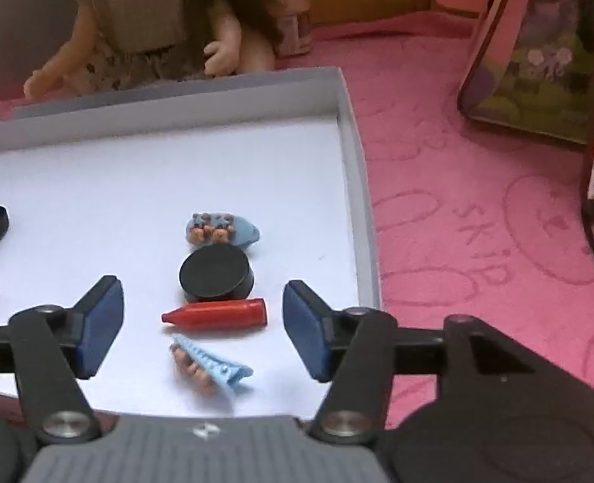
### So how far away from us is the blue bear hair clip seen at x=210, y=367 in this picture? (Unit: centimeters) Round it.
about 18 cm

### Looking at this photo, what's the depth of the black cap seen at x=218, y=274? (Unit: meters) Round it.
about 0.22 m

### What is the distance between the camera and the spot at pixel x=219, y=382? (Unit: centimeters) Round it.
about 18 cm

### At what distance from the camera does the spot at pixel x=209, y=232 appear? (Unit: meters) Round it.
about 0.24 m

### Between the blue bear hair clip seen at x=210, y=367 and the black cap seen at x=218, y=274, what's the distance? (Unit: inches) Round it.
about 2 in

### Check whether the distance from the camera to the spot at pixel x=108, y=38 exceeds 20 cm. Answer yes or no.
yes

